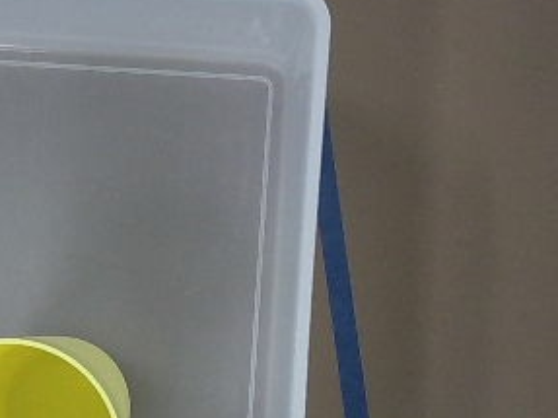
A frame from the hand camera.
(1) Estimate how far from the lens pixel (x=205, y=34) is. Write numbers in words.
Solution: Thirty-five centimetres
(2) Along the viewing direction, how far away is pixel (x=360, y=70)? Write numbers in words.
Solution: Thirty-nine centimetres
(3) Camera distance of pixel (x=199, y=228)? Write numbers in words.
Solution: Thirty-eight centimetres
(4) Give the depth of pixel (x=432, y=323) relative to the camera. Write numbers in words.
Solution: Thirty-nine centimetres
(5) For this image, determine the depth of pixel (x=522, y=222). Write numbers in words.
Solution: Thirty-nine centimetres
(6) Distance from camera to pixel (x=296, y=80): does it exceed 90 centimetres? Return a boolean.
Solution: False
